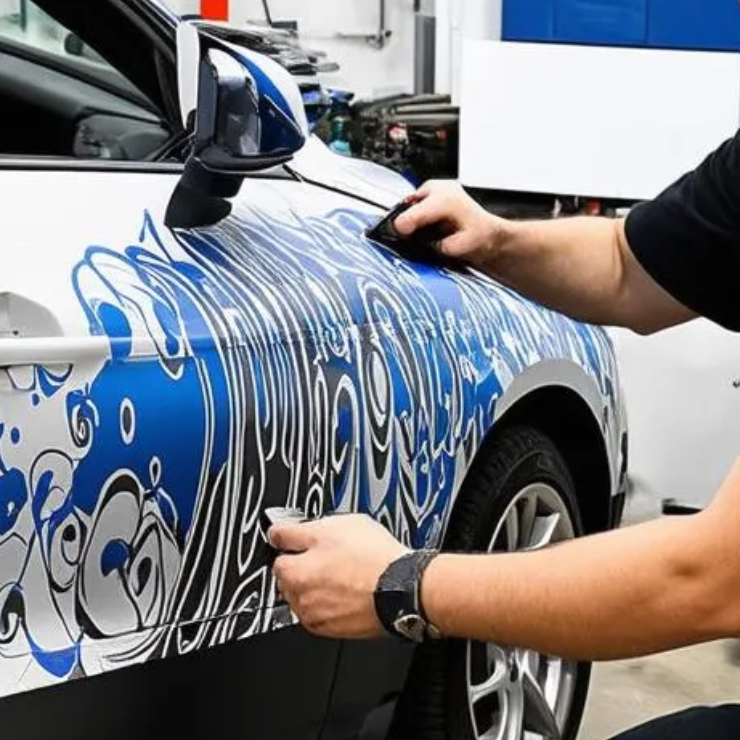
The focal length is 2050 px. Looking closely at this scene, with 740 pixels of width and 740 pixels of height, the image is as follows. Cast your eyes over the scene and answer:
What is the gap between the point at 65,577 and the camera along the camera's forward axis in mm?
2027

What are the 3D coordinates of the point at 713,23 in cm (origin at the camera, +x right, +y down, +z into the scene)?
(102, -104, 620)

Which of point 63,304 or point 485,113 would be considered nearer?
point 63,304

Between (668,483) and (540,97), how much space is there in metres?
2.10

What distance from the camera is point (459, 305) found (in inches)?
106

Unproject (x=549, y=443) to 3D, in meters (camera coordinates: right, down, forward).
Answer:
(0.26, 0.11, 2.98)

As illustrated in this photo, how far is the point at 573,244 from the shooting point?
8.34ft

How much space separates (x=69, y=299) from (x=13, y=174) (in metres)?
0.17

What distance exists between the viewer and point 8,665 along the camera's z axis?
6.49 ft

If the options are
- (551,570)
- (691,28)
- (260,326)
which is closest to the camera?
(551,570)

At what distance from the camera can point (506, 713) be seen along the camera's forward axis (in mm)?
2985

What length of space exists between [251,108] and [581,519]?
1.18m

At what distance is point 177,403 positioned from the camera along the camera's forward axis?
2.13 meters

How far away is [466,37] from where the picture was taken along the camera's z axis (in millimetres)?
6760

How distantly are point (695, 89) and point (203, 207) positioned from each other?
4200mm

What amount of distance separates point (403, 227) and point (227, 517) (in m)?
0.51

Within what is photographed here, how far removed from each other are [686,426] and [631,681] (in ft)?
3.01

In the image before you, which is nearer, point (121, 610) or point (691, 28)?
point (121, 610)

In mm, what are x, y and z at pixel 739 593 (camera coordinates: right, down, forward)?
(327, 198, 1839)

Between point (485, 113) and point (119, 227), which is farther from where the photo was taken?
point (485, 113)

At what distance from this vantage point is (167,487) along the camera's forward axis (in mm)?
2128

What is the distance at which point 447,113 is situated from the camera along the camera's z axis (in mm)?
7056

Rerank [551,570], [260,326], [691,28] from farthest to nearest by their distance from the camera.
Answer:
[691,28] > [260,326] > [551,570]
